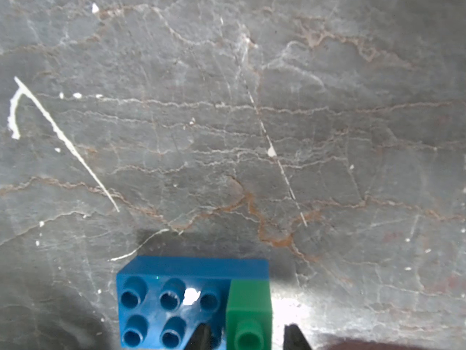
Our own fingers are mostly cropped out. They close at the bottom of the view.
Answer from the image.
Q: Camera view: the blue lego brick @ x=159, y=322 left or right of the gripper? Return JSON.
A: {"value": "left"}
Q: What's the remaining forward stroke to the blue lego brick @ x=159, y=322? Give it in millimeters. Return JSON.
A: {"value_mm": 5}
